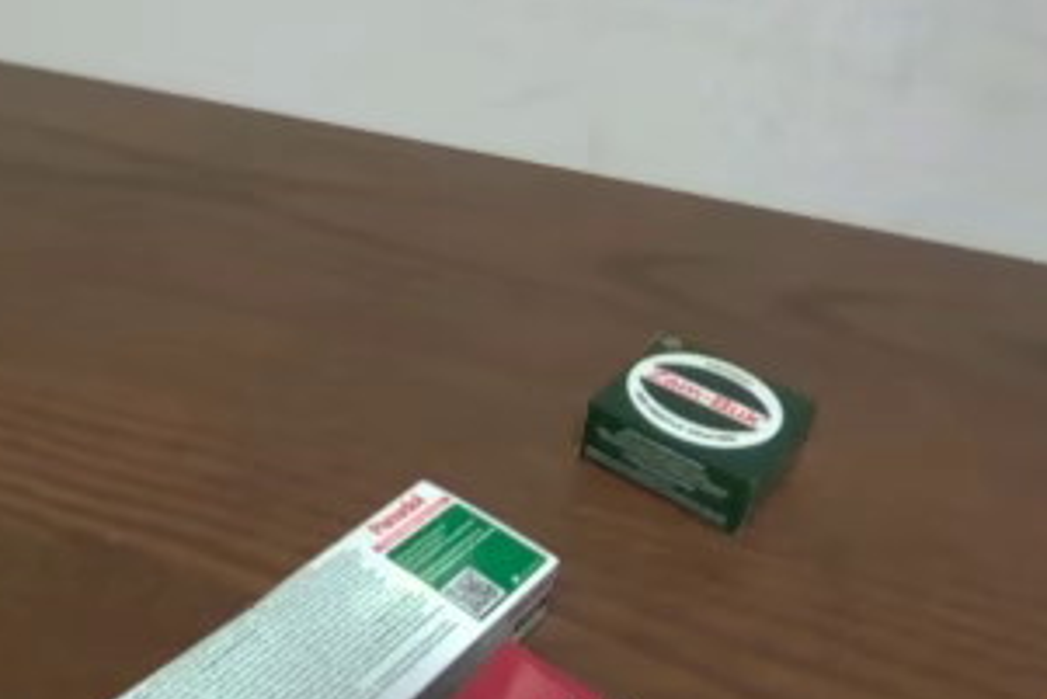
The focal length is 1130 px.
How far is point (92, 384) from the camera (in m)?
0.409
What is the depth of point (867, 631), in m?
0.348
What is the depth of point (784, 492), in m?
0.403
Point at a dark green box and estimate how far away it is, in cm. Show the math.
Position in the image: (697, 429)
Opposite edges: (607, 384), (781, 471)
Apparent size = sqrt((781 - 607)**2 + (471 - 384)**2) = 195 px
Physical size ~ 6.6 cm
Distance = focal length * physical size / apparent size = 1130 * 6.6 / 195 = 38.2 cm
